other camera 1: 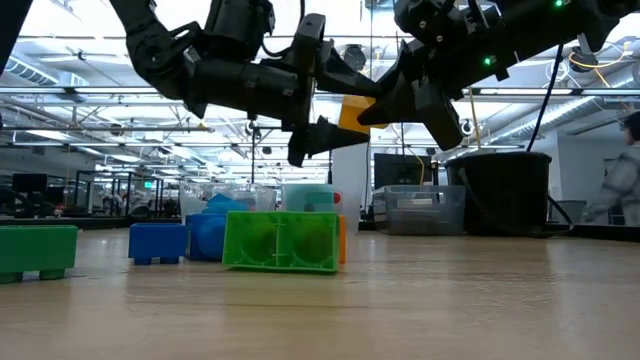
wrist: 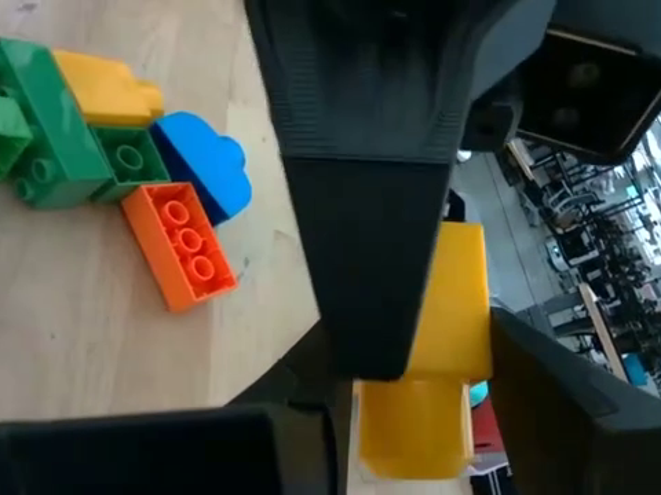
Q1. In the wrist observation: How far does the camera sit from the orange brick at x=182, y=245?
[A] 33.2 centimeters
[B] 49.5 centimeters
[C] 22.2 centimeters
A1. C

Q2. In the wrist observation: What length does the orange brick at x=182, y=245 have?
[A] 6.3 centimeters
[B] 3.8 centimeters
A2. A

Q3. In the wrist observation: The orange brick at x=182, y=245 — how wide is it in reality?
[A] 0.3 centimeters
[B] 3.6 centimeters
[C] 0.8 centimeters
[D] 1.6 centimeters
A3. B

